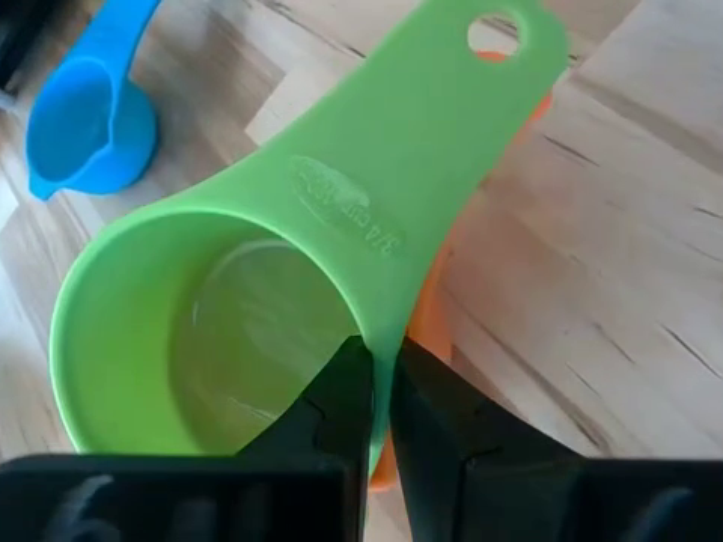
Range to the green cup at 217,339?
~13 centimeters
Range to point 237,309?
~13 centimeters
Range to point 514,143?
~17 centimeters
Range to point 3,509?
~4 centimeters
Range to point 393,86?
~12 centimeters
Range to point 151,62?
~26 centimeters
